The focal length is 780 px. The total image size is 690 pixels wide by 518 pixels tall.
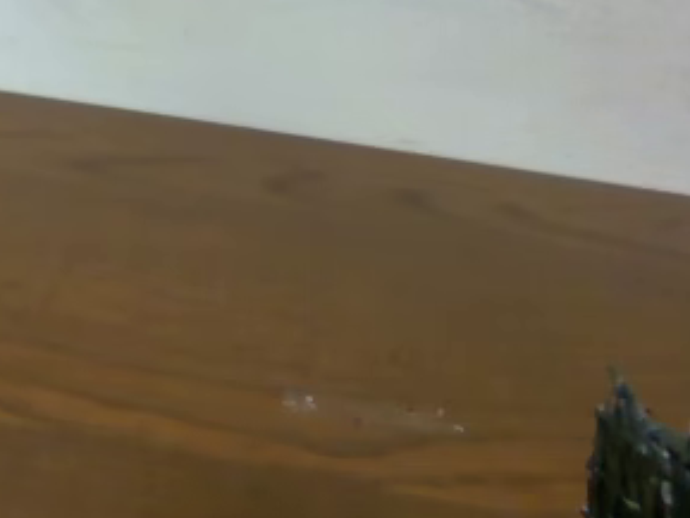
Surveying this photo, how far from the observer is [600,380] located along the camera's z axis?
42.9 cm

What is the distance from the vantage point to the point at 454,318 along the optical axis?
44.9 cm

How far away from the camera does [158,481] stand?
0.305 m

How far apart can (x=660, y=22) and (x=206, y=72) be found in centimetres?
32.3

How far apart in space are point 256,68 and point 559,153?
0.242 m

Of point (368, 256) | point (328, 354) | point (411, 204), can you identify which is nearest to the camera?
point (328, 354)

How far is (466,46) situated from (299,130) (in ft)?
0.447

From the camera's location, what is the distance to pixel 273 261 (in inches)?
18.06

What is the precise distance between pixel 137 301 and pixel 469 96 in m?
0.328

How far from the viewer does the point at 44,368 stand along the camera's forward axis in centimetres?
33.9

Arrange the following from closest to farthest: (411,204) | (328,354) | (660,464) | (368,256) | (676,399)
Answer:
1. (660,464)
2. (328,354)
3. (676,399)
4. (368,256)
5. (411,204)

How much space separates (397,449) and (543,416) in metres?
0.082

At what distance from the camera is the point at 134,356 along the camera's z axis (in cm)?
36.2

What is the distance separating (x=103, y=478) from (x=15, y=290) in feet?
0.441

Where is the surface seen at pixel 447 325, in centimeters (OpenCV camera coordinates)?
(5.3, 3.6, 44.3)

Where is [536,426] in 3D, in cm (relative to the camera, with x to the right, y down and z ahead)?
(8.5, 7.7, 38.8)

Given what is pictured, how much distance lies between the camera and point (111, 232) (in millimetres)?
446

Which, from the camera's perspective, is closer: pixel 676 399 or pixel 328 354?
pixel 328 354

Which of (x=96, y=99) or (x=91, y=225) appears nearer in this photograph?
(x=91, y=225)

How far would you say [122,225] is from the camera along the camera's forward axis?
45.6 cm

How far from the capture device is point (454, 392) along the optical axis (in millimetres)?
394

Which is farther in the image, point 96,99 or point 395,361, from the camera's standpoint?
point 96,99

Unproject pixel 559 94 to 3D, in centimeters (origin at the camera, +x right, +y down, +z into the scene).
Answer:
(15.4, -12.3, 61.7)
